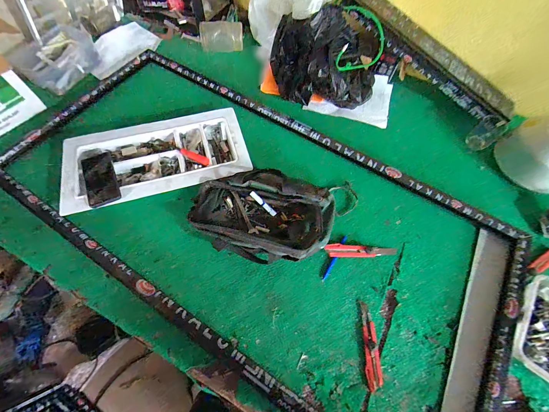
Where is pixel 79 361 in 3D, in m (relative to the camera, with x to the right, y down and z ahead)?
(-0.806, 0.642, 1.079)

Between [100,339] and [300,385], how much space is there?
1.012m

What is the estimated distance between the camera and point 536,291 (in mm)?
632

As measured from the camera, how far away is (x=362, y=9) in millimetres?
805

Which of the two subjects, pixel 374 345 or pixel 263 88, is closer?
pixel 374 345

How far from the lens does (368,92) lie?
0.868m

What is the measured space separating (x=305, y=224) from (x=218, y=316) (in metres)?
0.299

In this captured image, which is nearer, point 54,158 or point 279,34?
point 54,158

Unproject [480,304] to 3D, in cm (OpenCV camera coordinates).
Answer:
(48.3, 23.0, 61.1)

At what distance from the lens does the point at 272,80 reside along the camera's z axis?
3.036 ft

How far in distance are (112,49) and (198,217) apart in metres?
0.813

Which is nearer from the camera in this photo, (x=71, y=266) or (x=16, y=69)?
(x=71, y=266)

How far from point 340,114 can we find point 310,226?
1.583ft

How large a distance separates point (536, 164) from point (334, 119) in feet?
2.061

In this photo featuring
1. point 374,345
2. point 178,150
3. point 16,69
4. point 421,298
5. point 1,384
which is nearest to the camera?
point 374,345

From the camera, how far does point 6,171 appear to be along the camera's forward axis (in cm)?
72.8

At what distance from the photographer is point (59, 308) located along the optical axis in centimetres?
118.2

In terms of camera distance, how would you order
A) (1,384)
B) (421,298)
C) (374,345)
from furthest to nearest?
(1,384) > (421,298) > (374,345)

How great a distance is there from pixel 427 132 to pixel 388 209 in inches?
18.96

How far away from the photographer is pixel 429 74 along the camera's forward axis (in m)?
0.847

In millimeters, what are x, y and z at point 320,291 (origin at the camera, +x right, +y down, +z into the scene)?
(112, 208, 639)

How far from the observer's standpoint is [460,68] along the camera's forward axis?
2.781ft

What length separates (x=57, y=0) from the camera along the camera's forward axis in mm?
929
